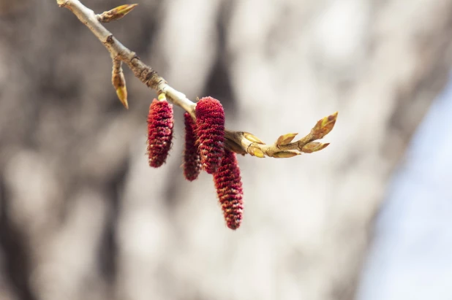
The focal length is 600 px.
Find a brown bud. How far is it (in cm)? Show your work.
Location: (119, 83)
Edge pixels: (114, 60), (126, 108)
Apparent span = sqrt((126 - 114)**2 + (108 - 60)**2) = 49 px
Real span ~ 2.3 cm
Depth = focal length * real span / apparent span = 600 * 2.3 / 49 = 28.2 cm
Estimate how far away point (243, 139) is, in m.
0.230
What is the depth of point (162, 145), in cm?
23.7
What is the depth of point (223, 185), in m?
0.232
